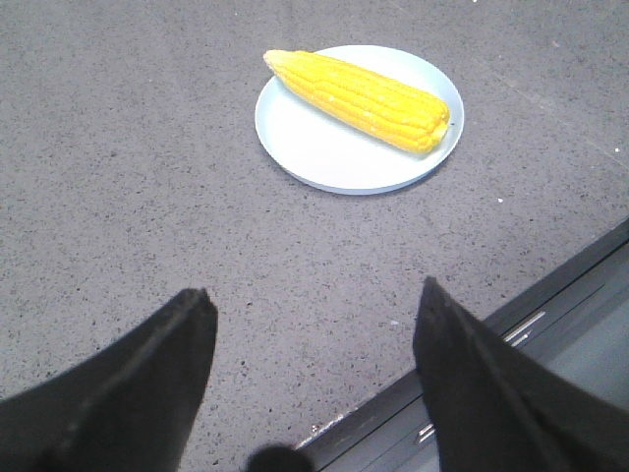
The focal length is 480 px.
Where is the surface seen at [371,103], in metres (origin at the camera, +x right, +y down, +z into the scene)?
(0.046, -0.090, 0.393)

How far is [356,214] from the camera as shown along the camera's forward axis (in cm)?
38.0

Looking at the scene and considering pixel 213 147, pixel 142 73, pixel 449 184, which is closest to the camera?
pixel 449 184

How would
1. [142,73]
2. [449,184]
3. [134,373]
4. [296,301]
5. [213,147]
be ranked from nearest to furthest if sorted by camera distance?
[134,373]
[296,301]
[449,184]
[213,147]
[142,73]

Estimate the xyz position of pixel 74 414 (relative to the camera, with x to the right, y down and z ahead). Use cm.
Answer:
(-3.3, 2.7, 6.7)

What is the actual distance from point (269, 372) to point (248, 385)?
0.051 feet

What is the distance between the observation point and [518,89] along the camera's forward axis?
17.87 inches

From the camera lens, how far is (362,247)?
0.362m

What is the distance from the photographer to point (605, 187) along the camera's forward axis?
0.382 m

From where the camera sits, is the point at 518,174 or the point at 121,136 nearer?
the point at 518,174

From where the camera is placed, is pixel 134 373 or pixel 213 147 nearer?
pixel 134 373

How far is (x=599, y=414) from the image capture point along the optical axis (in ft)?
0.226

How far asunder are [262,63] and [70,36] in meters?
0.230

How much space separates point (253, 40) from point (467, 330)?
48.8 centimetres

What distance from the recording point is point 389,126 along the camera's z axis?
1.279 feet

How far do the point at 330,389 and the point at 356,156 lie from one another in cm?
19.3

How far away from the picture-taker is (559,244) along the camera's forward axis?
35.5cm

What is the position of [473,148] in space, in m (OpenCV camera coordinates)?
(0.135, -0.056, 0.414)

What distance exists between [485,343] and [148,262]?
316mm

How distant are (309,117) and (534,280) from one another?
0.233 meters

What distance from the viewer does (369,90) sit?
0.394 metres

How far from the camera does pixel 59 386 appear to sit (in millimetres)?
73

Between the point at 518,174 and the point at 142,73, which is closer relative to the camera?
the point at 518,174
